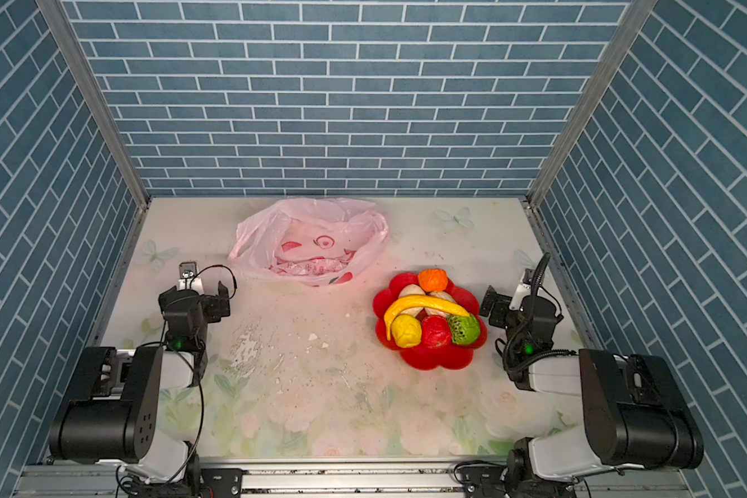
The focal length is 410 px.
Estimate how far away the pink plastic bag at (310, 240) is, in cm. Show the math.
Edges: (307, 284), (312, 196)
True size ≈ 21.6 cm
Size in the image = √((312 - 307)² + (284 - 196)²) = 88 px
Depth = focal length · true size / size in the image = 410 · 21.6 / 88 = 100.6 cm
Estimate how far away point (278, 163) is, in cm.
117.7
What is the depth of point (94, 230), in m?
1.020
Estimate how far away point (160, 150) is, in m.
1.138
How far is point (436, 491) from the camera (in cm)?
76.2
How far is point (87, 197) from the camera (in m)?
0.991
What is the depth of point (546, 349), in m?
0.735
